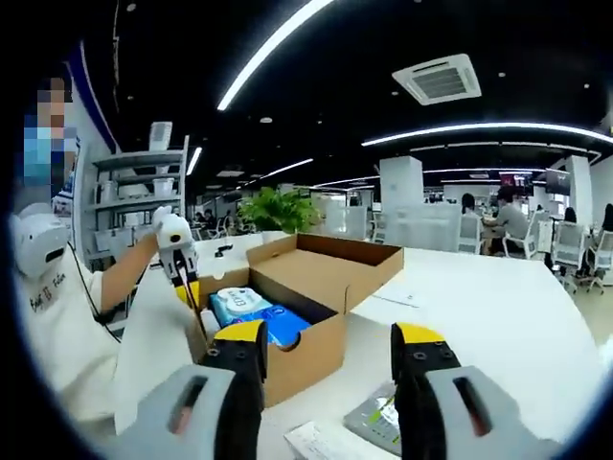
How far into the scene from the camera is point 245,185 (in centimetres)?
540.2

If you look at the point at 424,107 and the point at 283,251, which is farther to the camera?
the point at 424,107

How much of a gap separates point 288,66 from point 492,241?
11.084ft

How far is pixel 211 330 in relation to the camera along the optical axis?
0.27m

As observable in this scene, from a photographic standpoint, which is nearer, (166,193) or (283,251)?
(283,251)

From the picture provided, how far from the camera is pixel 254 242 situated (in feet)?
4.84

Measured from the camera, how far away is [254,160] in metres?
5.01

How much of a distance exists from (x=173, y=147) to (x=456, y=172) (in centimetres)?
706.5

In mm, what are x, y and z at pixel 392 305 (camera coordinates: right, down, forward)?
(159, 161, 417)

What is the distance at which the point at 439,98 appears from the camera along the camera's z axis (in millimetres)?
1989

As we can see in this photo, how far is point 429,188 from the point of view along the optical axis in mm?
5155

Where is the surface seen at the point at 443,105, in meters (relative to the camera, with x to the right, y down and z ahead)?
(2.008, -2.107, 2.363)

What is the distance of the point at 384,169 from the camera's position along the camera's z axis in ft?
18.12

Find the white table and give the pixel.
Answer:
(498, 297)

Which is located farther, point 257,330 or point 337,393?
point 337,393

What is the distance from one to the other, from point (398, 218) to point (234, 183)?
17.199ft

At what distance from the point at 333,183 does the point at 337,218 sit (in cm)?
349.2

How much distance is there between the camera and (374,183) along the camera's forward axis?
5.47 m
